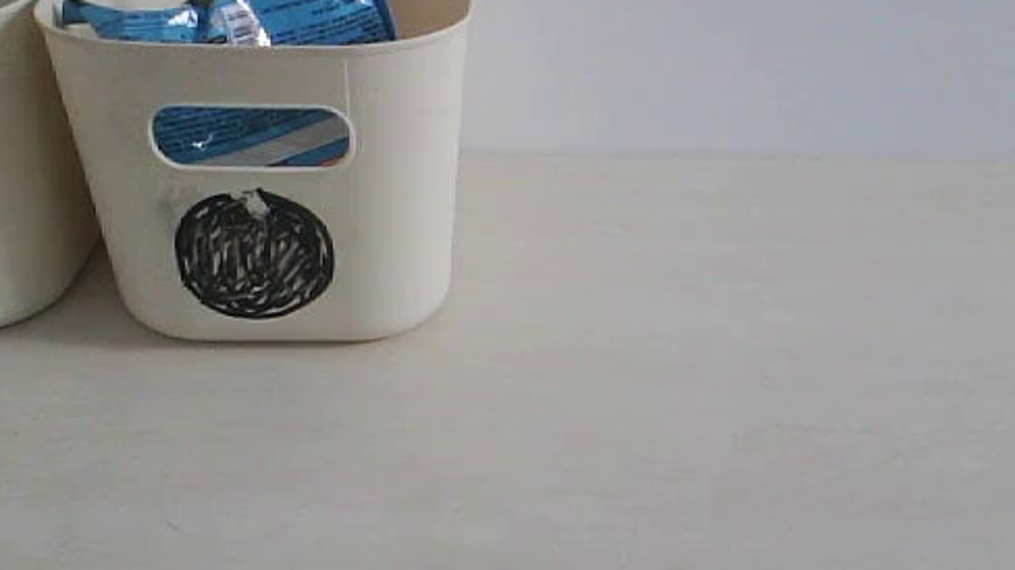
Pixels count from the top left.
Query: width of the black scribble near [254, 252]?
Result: 6.6 cm.
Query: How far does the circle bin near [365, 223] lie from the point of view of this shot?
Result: 43.6 cm.
